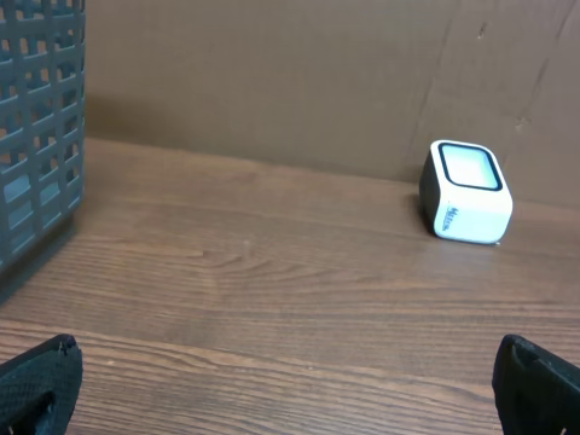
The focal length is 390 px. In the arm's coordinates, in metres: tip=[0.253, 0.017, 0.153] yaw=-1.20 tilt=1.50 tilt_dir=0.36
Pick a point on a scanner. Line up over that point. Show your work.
Scanner: pixel (468, 191)
Going straight down, the gripper lands: below the picture
Gap right in the picture ~ 0.242 m
Gap up in the picture ~ 0.359 m
Picture right, in the arm's axes = (cos(yaw), sin(yaw)) = (cos(-1.20), sin(-1.20)) = (0.362, -0.932)
Picture up, in the arm's axes = (-sin(yaw), cos(yaw)) = (0.932, 0.362)
Move = gap right * picture right + gap up * picture up = 0.242 * (0.362, -0.932) + 0.359 * (0.932, 0.362) = (0.422, -0.096) m
Target = tip + move = (0.253, 0.017) + (0.422, -0.096) = (0.675, -0.079) m
Distance to move = sqrt(0.422**2 + (-0.096)**2) = 0.433 m
Lined up to begin with (within 0.02 m)? 0.433 >= 0.02, so no
